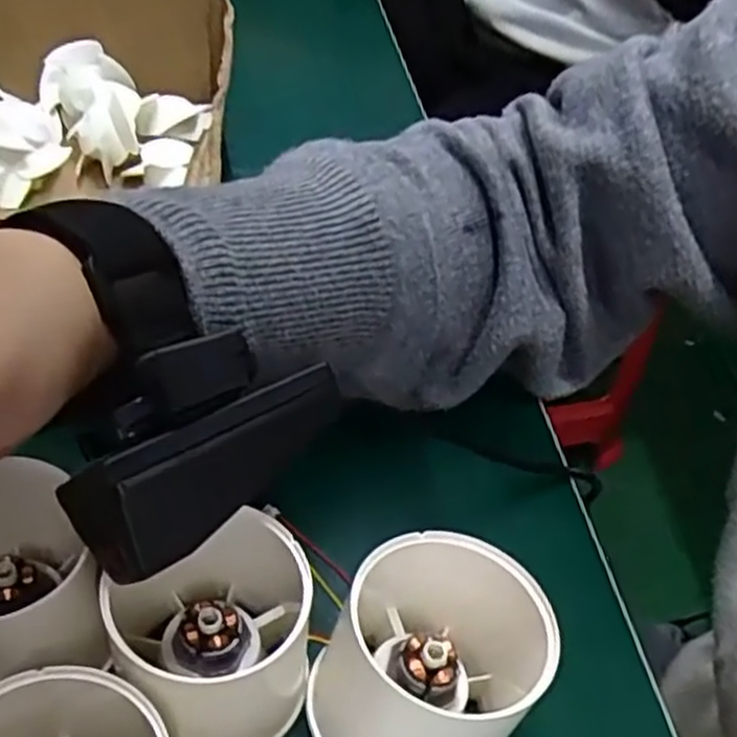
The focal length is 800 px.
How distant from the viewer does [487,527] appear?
0.286m

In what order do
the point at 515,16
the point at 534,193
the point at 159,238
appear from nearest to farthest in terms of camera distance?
the point at 159,238 < the point at 534,193 < the point at 515,16

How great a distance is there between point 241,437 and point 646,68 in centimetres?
17.7

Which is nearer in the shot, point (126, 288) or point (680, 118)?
point (126, 288)

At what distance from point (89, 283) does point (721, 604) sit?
23.8 cm

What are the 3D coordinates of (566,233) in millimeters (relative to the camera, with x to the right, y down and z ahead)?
(64, -43, 276)

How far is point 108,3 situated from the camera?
407 millimetres

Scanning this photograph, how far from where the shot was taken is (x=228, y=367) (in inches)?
7.37

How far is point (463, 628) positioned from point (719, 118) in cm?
16.4

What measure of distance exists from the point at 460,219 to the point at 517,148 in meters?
0.037

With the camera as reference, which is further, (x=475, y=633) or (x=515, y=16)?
(x=515, y=16)

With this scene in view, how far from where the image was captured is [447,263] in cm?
26.9

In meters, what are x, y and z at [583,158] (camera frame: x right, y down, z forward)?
(0.067, -0.065, 0.267)

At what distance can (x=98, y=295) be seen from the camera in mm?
180

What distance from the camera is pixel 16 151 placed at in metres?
0.361

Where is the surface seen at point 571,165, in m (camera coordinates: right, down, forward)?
(0.063, -0.063, 0.268)

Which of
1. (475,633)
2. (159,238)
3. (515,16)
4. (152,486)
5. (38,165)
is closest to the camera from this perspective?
(152,486)

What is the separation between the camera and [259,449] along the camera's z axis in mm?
190

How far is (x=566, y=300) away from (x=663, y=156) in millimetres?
55

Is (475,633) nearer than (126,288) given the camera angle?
No

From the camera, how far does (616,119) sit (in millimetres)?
263

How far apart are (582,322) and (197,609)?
0.173 meters

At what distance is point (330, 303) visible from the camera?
0.791ft
